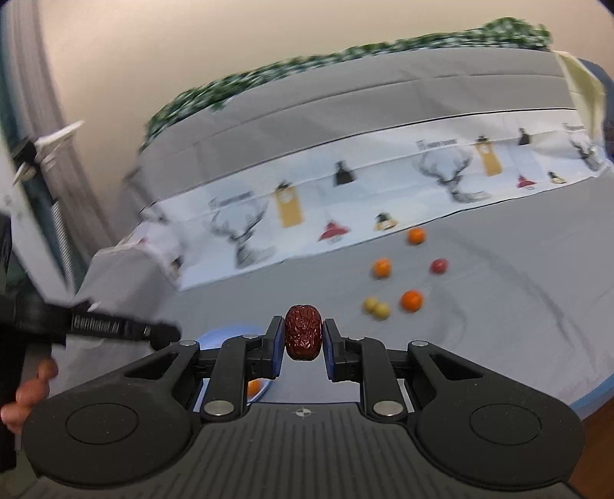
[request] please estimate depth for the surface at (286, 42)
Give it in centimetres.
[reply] 74.5 centimetres
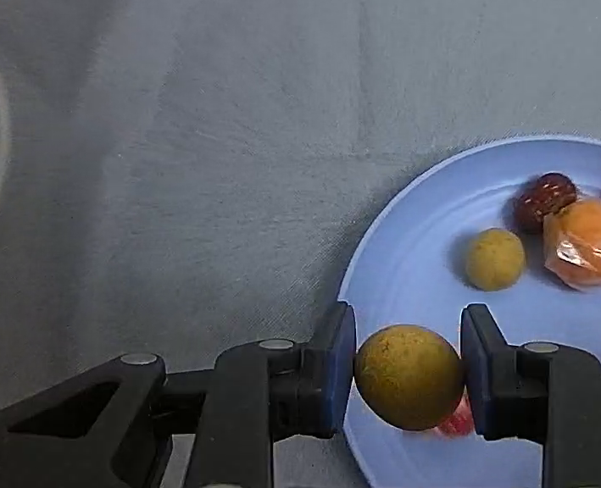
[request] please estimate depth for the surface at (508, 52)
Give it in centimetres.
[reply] 32.0 centimetres
